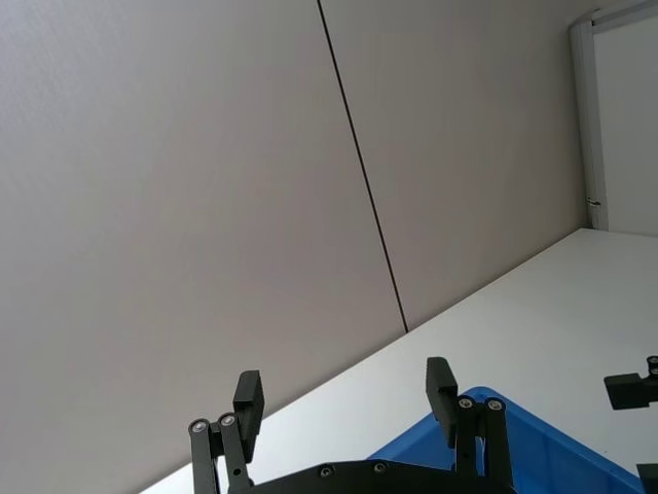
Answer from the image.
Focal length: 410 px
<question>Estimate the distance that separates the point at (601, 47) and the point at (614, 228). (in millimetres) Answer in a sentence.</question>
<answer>The 3D distance between the point at (601, 47) and the point at (614, 228) comes to 296 mm.</answer>
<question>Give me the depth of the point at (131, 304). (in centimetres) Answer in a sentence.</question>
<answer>The estimated depth of the point at (131, 304) from the camera is 42.4 cm.</answer>
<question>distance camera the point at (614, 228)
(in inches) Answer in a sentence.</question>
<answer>The camera is separated from the point at (614, 228) by 27.4 in.</answer>
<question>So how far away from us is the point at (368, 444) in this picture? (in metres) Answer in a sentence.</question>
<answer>The z-distance from the camera to the point at (368, 444) is 0.428 m.</answer>
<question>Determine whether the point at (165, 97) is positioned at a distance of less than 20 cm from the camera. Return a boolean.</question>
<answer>false</answer>
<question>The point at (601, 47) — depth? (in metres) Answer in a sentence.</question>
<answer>Seen from the camera, the point at (601, 47) lies at a depth of 0.612 m.</answer>
